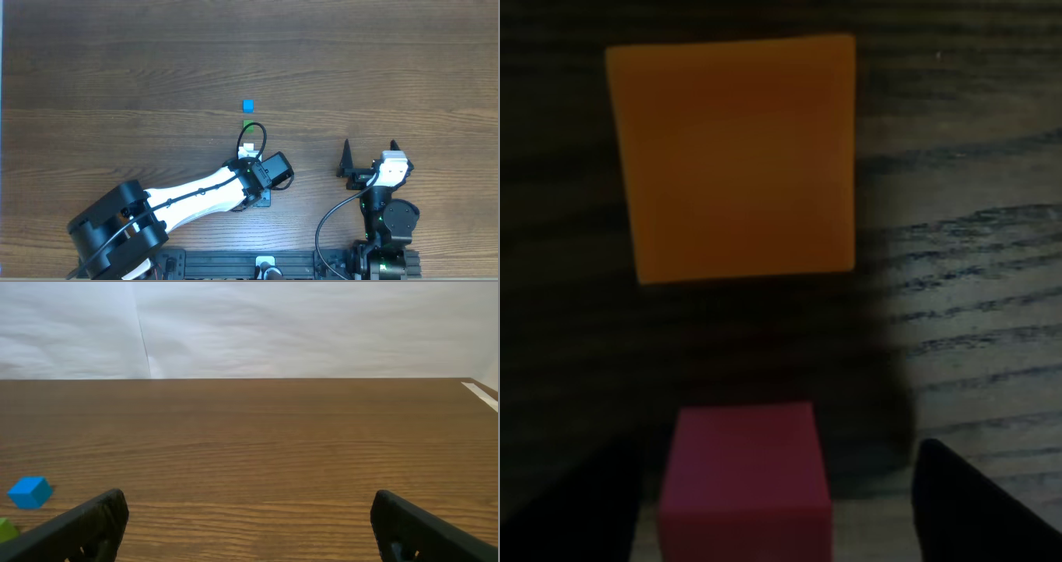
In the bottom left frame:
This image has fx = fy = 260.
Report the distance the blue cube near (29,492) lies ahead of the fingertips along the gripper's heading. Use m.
around 0.14m
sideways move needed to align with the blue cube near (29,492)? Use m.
0.26m to the left
